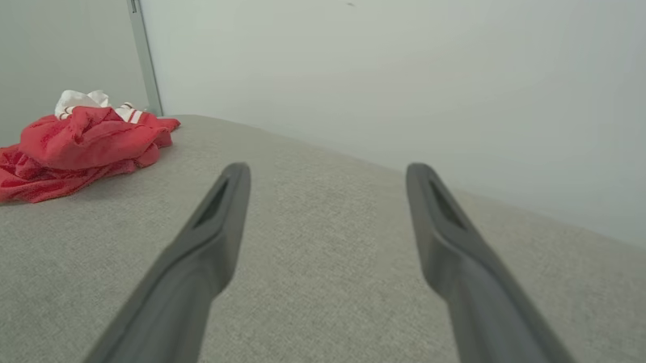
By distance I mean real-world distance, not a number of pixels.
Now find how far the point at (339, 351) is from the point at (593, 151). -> 424 mm
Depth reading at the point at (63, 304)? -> 272 mm
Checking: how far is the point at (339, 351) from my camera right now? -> 233 mm
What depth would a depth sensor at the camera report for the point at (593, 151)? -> 475 mm
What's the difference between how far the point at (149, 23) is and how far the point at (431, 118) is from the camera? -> 347 mm
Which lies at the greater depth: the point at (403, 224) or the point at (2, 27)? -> the point at (2, 27)
